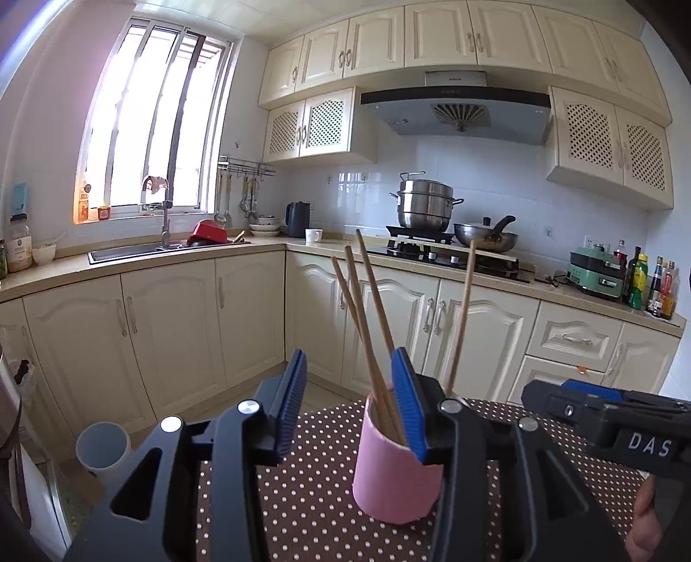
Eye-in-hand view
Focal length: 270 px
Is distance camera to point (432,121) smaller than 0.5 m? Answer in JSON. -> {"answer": false}
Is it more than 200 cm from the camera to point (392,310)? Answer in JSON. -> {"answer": false}
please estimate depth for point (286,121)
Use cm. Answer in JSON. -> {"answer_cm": 155.1}
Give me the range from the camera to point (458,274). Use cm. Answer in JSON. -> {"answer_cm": 93.0}
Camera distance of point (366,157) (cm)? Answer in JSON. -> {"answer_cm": 148.9}
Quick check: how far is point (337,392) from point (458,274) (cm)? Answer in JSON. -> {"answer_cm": 87.9}
